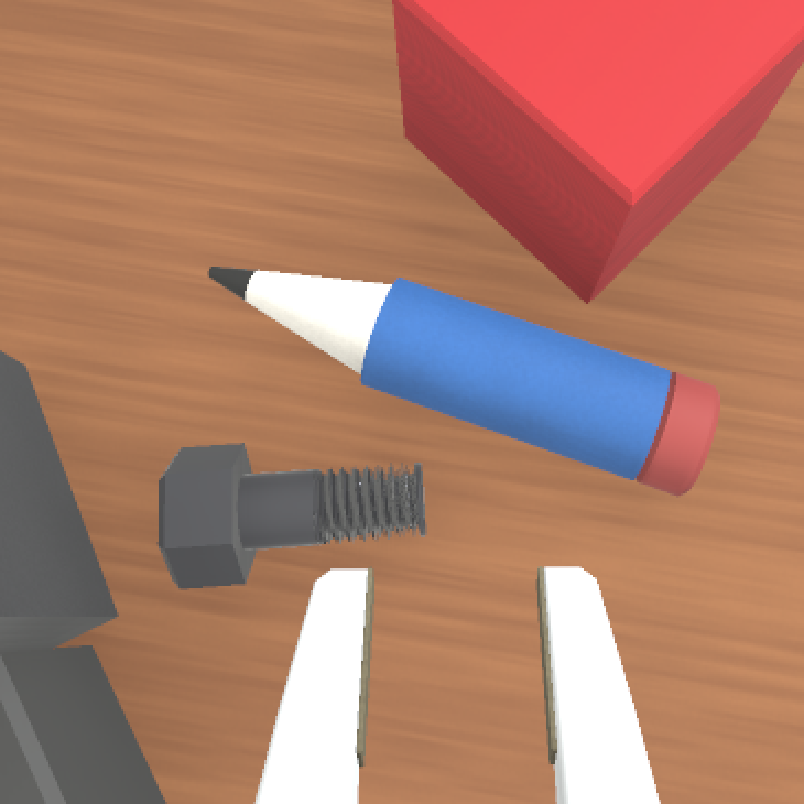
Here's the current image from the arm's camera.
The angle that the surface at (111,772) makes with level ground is 90 deg.
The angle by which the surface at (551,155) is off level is 90 deg.
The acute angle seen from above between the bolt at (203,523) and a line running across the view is 3 deg.
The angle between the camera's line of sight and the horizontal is 78 deg.
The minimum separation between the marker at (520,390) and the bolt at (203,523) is 0.3 in.
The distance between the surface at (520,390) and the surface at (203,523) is 2.0 in.
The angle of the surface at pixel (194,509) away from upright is 90 deg.
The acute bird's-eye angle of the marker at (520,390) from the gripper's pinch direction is 20 deg.
